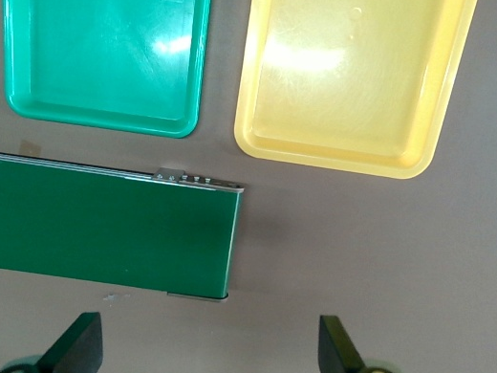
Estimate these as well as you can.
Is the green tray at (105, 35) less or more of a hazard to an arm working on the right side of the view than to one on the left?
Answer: less
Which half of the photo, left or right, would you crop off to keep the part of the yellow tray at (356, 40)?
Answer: left
